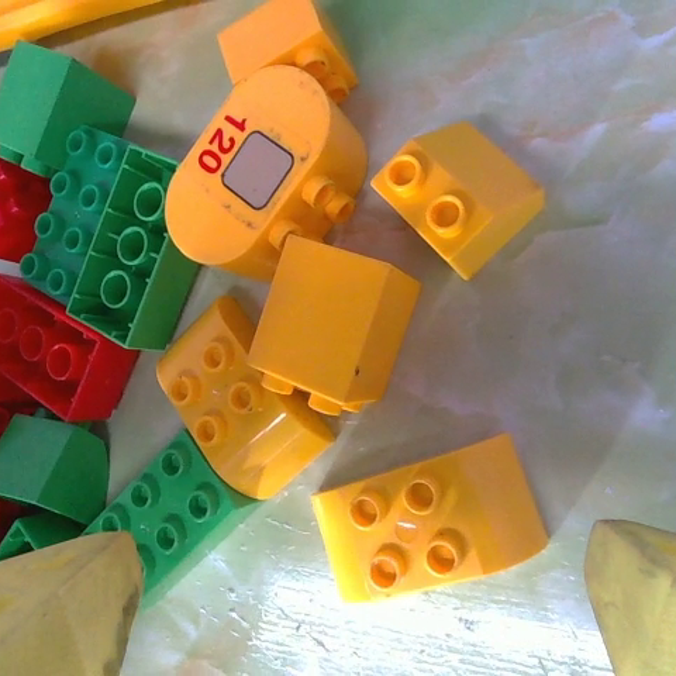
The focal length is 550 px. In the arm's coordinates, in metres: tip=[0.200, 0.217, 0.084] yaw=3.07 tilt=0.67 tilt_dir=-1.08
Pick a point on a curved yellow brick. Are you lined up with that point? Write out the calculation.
Curved yellow brick: at (433, 523)
Going straight down, the gripper lands at: (441, 501)
Gap right in the image ≈ -0.003 m
Gap up in the image ≈ -0.005 m
Image right, in the arm's axes = (cos(yaw), sin(yaw)) = (cos(3.07), sin(3.07)) = (-0.997, 0.072)
Image up, in the arm's axes = (-sin(yaw), cos(yaw)) = (-0.072, -0.997)
Move = gap right × image right + gap up × image up = -0.003 × (-0.997, 0.072) + (-0.005) × (-0.072, -0.997) = (0.003, 0.005) m
Target = tip + move = (0.200, 0.217) + (0.003, 0.005) = (0.203, 0.222) m
Length of the move = √(0.003² + 0.005²) = 0.006 m
Lined up (within 0.02 m)? 0.006 < 0.02, so yes
